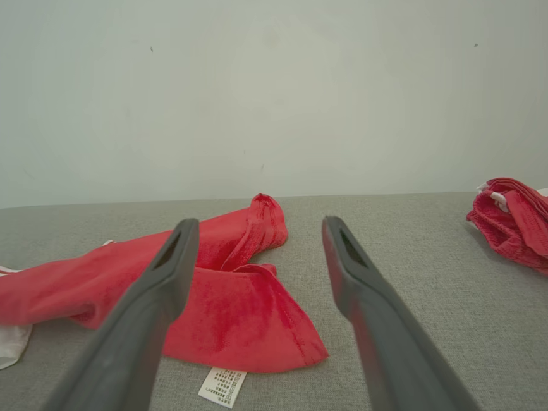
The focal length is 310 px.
how far away is the red garment located at (244,329) from the camera in this shot
Round it.
=> 0.22 m
0.05 m of clearance, enough for the white care label located at (222,385)? Write 1 for yes and 0 for no.
=> 1
I'm wondering how far the white care label located at (222,385) is from the red garment located at (244,329). Round it.
=> 0.04 m
